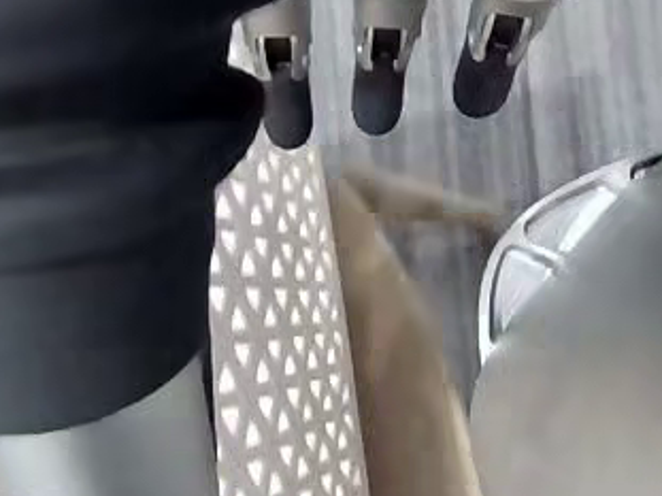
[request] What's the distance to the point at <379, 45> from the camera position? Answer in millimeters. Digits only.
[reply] 162
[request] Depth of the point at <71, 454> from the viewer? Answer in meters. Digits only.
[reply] 0.067
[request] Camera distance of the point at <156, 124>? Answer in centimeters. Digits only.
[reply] 5.2
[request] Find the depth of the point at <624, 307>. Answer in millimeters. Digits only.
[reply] 99
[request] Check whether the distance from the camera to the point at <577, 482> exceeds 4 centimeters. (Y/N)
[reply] Y
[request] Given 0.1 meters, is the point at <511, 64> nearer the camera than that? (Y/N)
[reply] N
